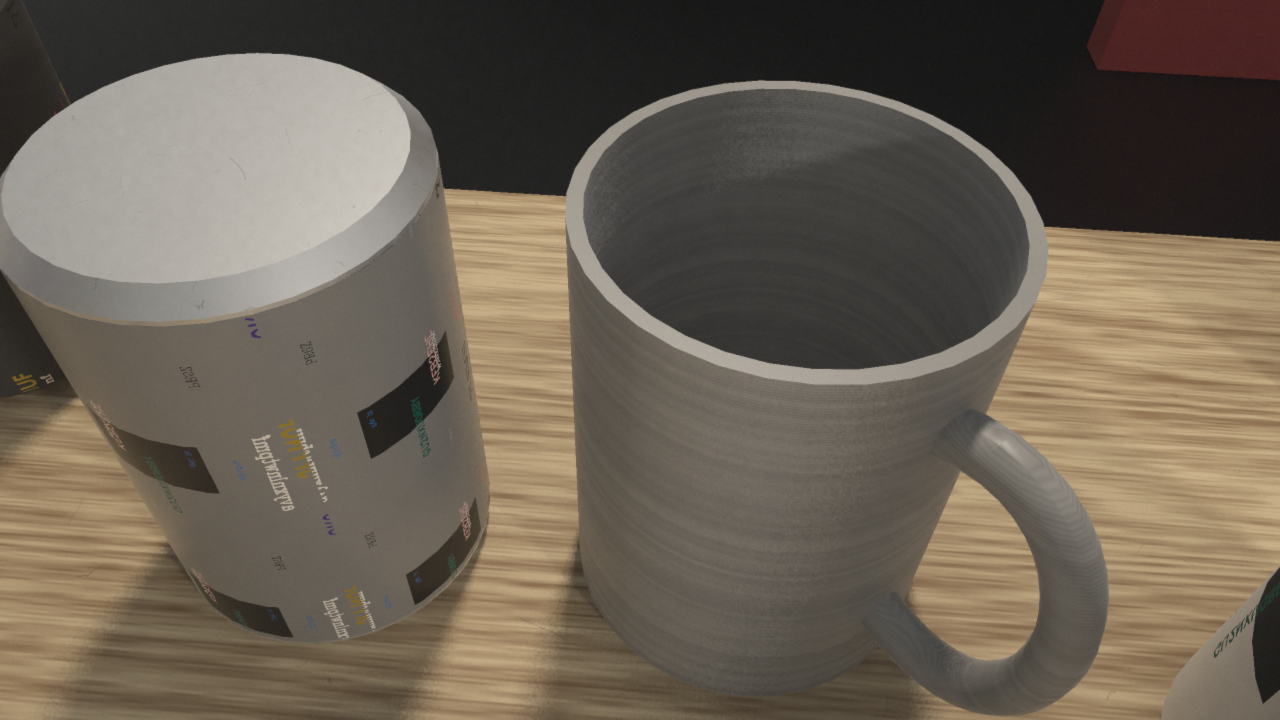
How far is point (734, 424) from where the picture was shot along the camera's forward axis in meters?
0.149

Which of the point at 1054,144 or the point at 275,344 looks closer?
the point at 275,344

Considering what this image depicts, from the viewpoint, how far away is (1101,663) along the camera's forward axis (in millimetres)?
222

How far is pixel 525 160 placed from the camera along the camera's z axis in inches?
54.98

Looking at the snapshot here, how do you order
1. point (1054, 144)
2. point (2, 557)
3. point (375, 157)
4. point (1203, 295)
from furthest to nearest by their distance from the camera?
point (1054, 144), point (1203, 295), point (2, 557), point (375, 157)

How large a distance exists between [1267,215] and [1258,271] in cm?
124.0

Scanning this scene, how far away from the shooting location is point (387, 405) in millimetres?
176

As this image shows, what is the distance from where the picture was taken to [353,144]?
16.7 centimetres

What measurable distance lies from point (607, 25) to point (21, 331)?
153.3 centimetres

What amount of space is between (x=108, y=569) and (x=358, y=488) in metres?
0.094

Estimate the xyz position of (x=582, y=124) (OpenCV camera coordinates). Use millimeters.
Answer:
(-87, -357, 1462)

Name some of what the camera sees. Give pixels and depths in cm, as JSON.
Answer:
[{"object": "mug", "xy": [798, 468], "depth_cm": 15.3}]

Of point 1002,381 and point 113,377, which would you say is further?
point 1002,381

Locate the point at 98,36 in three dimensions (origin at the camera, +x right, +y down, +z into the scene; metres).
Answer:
(-0.902, -0.539, 1.608)

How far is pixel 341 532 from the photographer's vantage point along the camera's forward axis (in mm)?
190

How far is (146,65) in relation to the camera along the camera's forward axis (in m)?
1.550

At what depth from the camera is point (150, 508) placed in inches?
7.65
